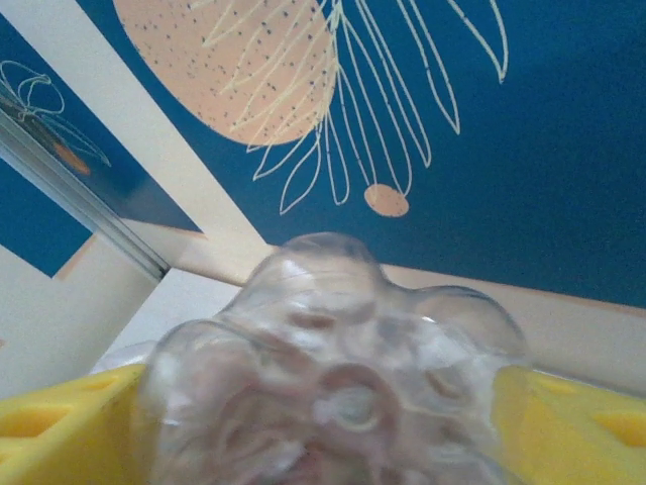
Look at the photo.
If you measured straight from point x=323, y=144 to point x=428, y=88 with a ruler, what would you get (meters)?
Just about 0.093m.
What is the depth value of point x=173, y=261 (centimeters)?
73.7cm, roughly.
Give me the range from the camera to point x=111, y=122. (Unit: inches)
That's 16.3in.
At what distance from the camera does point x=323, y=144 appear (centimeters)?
Around 28.1cm.
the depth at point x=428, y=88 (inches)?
8.1in, roughly.
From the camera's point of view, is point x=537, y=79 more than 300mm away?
Nope.
